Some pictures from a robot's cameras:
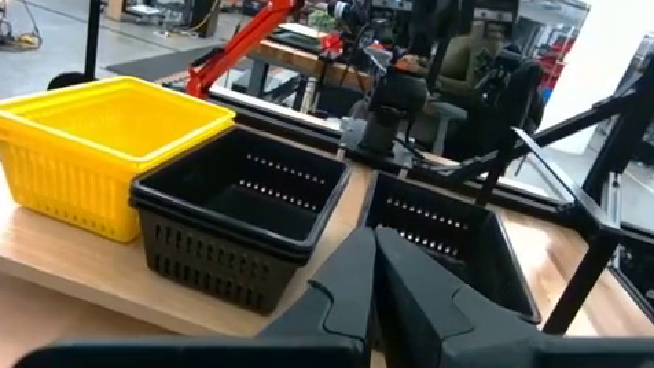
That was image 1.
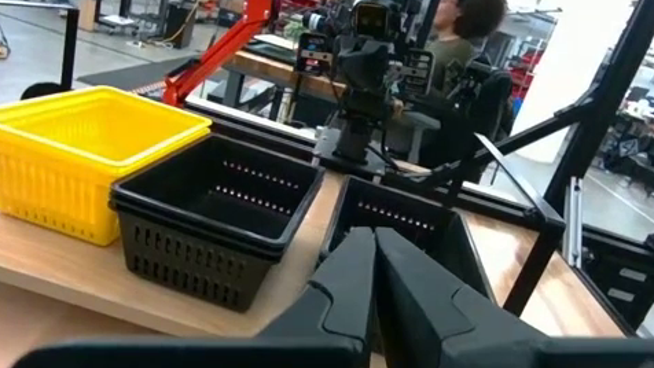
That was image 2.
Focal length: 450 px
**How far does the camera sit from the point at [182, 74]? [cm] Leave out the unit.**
60.8

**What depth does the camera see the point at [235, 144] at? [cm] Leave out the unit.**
41.2

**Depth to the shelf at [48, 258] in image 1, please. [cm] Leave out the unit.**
28.6

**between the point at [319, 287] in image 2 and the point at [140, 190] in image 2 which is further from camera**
point at [140, 190] in image 2

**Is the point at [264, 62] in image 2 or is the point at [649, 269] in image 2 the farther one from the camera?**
point at [264, 62] in image 2

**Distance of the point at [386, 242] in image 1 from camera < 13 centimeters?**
Yes

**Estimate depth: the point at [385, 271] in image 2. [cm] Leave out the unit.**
8.6

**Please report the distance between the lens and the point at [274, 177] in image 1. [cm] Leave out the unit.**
40.7

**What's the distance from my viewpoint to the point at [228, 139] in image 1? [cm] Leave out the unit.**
38.6

